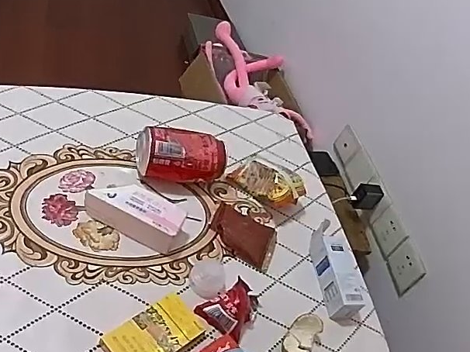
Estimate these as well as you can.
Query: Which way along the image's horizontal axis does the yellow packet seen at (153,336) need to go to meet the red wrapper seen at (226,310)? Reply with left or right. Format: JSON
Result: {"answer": "right"}
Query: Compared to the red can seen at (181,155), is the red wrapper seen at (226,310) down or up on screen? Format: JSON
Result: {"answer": "down"}
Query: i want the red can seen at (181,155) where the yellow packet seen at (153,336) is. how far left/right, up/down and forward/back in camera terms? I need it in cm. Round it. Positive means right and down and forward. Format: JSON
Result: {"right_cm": -3, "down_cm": 20, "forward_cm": -11}
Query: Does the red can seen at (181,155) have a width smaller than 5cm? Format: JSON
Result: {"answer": false}
